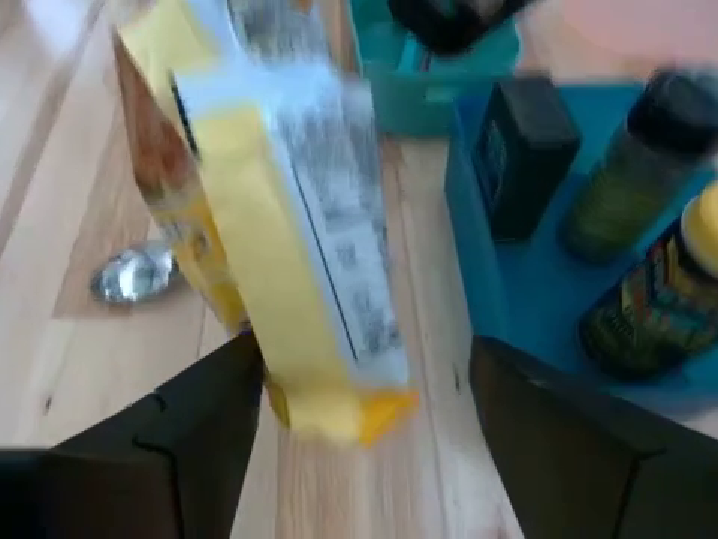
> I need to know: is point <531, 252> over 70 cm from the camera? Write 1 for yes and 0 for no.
0
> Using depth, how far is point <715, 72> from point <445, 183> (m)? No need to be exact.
0.15
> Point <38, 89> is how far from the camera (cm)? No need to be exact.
37
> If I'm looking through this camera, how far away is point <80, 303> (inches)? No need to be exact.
11
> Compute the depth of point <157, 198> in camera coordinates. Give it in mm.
101
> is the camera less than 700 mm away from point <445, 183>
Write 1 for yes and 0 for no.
1
